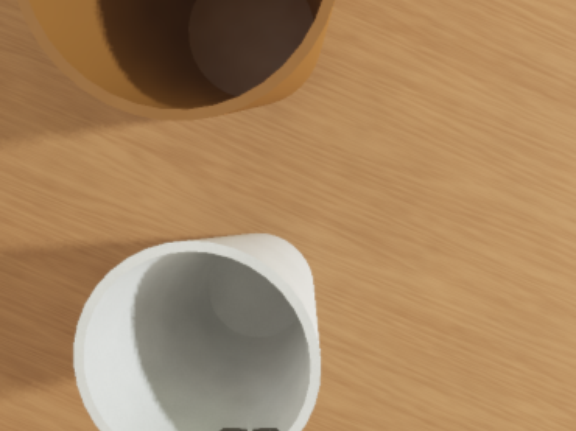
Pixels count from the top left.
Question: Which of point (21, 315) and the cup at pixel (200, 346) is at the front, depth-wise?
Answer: That's the cup at pixel (200, 346).

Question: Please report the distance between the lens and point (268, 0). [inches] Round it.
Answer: It's about 10 in away.

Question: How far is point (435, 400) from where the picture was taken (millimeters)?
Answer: Roughly 275 mm.

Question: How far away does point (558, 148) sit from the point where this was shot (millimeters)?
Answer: Estimated at 257 mm.

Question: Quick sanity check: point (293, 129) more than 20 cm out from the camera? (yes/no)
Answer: yes

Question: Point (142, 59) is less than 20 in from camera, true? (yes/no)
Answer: yes

